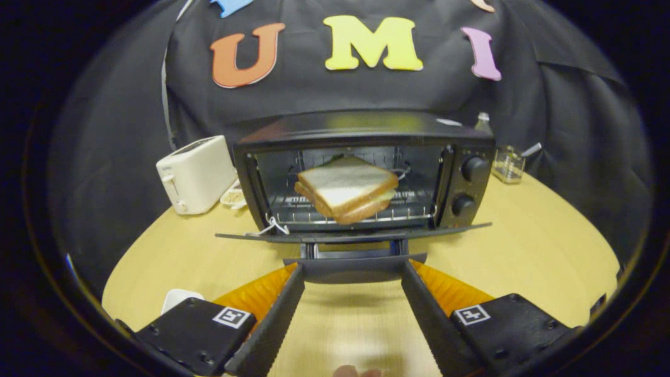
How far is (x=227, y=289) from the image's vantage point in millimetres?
229

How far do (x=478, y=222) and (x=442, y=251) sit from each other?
0.113 meters

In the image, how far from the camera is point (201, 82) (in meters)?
0.559

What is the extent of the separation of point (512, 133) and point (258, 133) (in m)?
0.932

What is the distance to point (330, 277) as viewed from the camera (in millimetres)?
149

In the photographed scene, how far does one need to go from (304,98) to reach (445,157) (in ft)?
1.761

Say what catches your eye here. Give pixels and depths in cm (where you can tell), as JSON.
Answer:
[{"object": "door handle", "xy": [353, 275], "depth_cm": 14.7}, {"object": "wooden table", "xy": [543, 252]}, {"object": "white pop-up toaster", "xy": [197, 173], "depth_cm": 37.5}, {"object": "glass jar", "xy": [506, 165]}, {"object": "black toaster oven", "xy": [361, 129], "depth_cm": 21.7}, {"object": "small dish", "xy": [233, 197], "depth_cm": 43.9}]

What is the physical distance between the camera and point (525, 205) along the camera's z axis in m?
0.314

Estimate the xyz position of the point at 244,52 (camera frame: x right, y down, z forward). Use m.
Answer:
(-0.342, -0.561, 0.528)

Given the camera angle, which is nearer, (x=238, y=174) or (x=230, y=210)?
(x=238, y=174)

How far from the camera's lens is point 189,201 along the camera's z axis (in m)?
0.380

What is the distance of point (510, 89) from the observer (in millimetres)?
520

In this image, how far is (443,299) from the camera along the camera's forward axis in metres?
0.082

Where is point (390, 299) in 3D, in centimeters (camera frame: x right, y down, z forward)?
(6.2, 15.0, 20.5)

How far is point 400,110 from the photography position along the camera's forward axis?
1.964ft

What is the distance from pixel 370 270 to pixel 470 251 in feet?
0.676

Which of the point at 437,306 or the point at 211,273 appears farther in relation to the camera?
the point at 211,273

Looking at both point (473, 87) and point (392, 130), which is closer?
point (392, 130)
